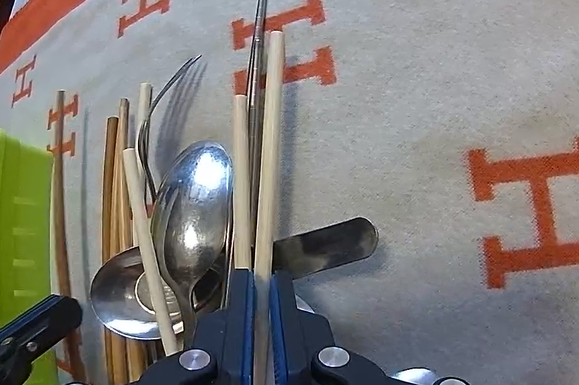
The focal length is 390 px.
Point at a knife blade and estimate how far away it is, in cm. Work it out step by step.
Position in the image: (326, 245)
Endpoints: (318, 228), (330, 268)
Size in pixels = √((330 − 318)² + (268 − 228)²) = 42 px
Real size ≈ 1.4 cm
Distance from the camera = focal length × real size ÷ size in pixels = 390 × 1.4 ÷ 42 = 13.0 cm
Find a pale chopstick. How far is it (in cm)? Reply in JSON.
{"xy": [269, 134], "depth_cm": 13.8}
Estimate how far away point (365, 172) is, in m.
0.131
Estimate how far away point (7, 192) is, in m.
0.213
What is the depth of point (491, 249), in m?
0.106
